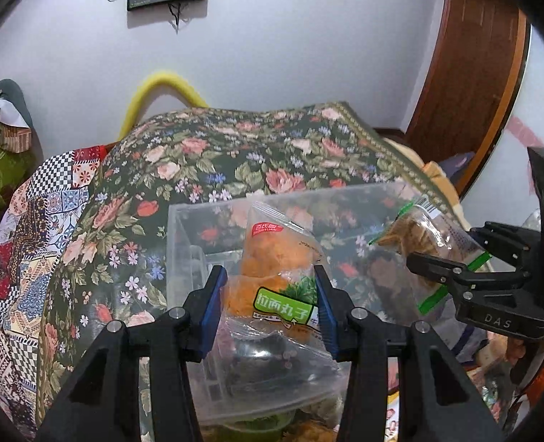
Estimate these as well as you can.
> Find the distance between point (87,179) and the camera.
50.5 centimeters from the camera.
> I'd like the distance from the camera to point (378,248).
Roughly 24.8 centimeters.
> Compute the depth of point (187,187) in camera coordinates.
Close to 26.7 centimeters.
